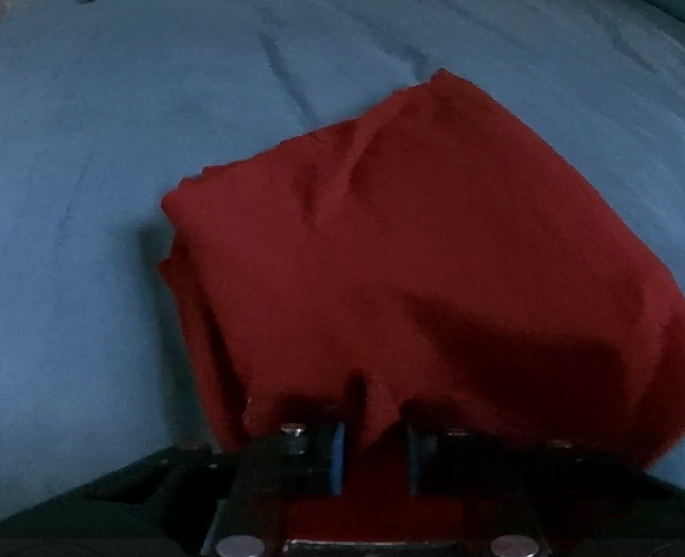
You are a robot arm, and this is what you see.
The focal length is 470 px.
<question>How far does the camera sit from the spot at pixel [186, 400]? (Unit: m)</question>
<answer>0.198 m</answer>
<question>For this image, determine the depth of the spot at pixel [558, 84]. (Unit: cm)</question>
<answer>36.2 cm</answer>
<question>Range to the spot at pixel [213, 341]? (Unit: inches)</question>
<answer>7.5 in</answer>
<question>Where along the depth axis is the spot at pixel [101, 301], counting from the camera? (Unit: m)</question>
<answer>0.240 m</answer>
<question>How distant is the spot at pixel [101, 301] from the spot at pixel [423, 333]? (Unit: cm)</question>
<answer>17.9 cm</answer>
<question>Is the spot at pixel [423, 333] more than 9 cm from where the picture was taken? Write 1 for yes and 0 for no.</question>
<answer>1</answer>
